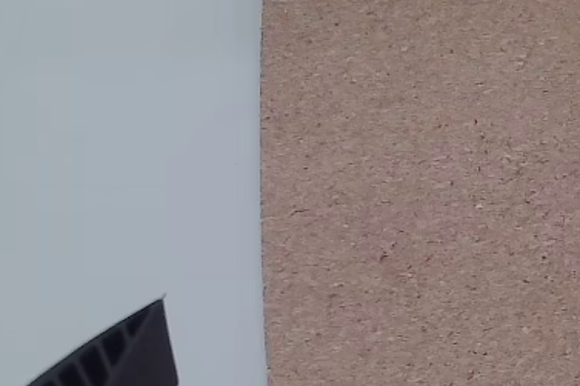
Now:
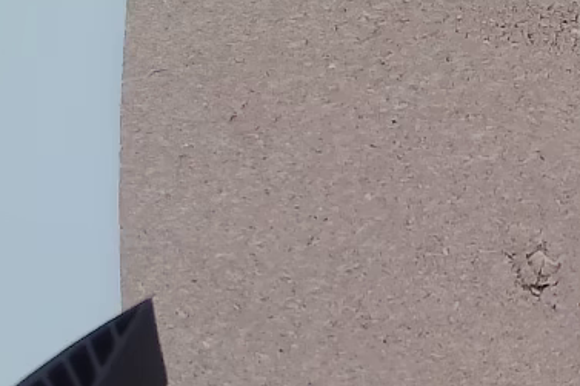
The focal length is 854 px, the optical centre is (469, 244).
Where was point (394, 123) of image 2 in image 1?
[544, 259]
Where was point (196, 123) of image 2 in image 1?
[344, 264]
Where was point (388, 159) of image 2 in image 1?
[542, 293]
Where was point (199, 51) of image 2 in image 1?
[342, 192]
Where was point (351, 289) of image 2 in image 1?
out of view
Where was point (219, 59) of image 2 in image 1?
[363, 200]
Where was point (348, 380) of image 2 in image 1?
out of view
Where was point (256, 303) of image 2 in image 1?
out of view
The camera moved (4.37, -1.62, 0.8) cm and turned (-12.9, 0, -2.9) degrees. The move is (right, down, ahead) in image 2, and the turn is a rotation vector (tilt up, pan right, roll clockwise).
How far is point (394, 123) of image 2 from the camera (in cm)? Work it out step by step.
Match in image 1: (544, 259)
Lens distortion: small
With the camera's turn undone = (544, 259) rotated by (12.9, 0, 2.9) degrees = (550, 68)
Shift in x = 550 − 394 = 156 px
Pixels from centre = 550 − 469 = 81 px
Depth = (focal length × move right − pixels from centre × move ahead) ÷ shift = (854 × 4.37 − 81 × 0.8) ÷ 156 = (3731.98 − 64.8) ÷ 156 = 3667.18 ÷ 156 = 23.5 cm
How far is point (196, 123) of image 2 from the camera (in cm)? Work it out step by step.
Match in image 1: (344, 264)
Lens distortion: too large to triangulate
Depth ≈ 23.1 cm
